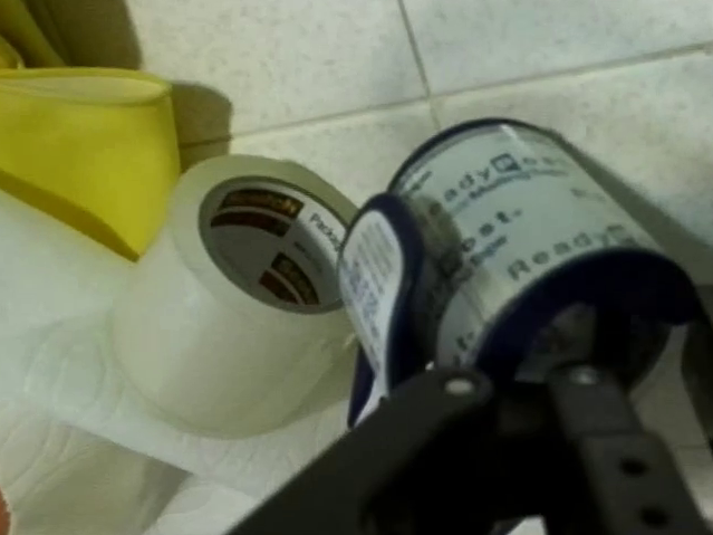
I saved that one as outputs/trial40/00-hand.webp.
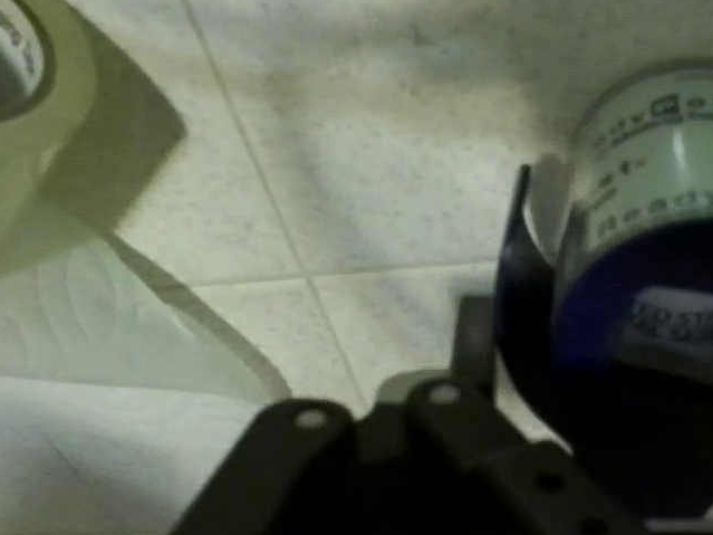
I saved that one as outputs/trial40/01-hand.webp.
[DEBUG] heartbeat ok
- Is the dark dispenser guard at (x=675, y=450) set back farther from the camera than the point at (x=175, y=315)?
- no
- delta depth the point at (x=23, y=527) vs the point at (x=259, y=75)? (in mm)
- ~149 mm
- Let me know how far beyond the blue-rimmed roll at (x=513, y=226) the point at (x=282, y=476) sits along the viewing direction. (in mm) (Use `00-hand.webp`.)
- ~72 mm
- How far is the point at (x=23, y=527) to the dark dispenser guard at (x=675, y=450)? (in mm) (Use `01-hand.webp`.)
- ~260 mm
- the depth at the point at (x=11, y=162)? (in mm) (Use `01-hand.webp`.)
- ~153 mm
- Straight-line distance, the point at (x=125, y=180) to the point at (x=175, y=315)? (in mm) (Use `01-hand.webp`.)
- ~35 mm
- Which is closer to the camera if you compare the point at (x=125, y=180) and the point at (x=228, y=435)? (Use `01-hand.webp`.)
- the point at (x=125, y=180)
